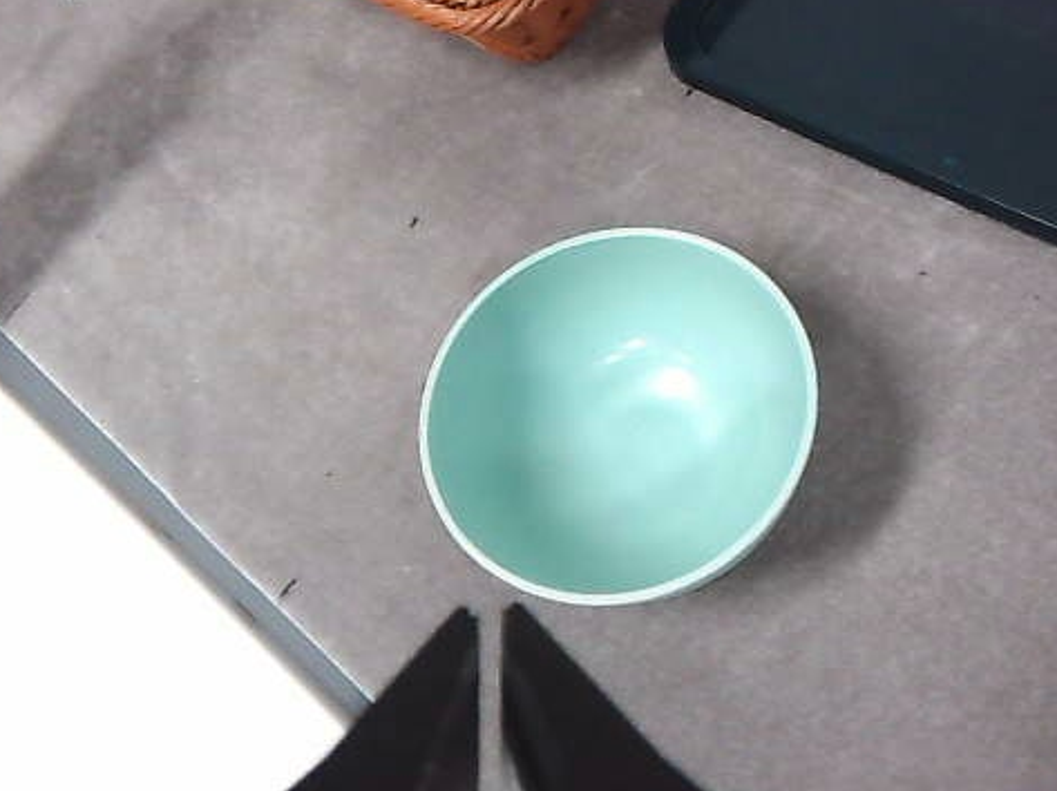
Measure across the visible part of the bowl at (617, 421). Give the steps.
Actual size ≈ 12.0 cm
Edge pixels: (421, 416), (814, 416)
Apparent size = 814 - 421 = 393 px
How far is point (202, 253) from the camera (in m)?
0.458
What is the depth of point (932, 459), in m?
0.312
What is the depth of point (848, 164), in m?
0.360
